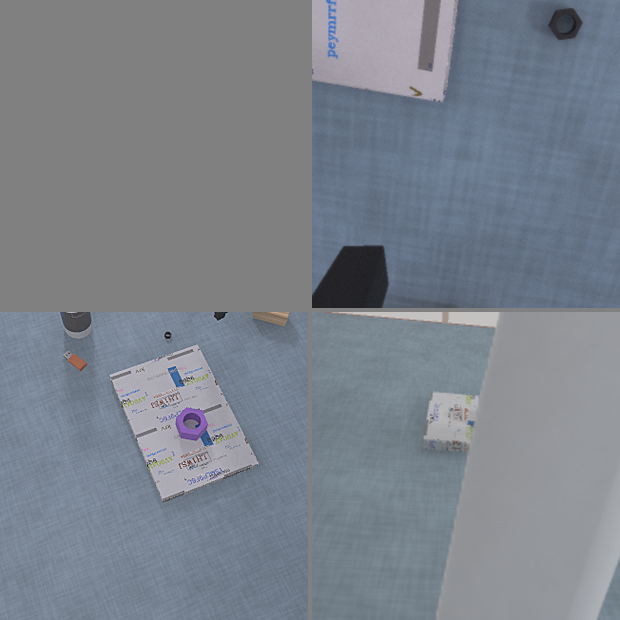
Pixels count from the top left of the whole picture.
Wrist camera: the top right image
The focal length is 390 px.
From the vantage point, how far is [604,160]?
0.512 feet

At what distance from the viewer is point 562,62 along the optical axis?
0.466 ft

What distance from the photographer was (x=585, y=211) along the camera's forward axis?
6.53 inches

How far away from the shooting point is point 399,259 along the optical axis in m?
0.184

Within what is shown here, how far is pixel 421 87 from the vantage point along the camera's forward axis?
13.8 cm

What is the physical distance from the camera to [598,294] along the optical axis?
183mm

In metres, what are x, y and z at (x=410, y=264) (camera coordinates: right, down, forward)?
(-0.025, 0.051, 0.185)

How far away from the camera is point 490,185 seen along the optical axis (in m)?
0.165

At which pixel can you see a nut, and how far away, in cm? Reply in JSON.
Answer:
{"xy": [572, 30], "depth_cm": 13.4}

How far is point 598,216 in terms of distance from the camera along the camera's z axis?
0.166 m
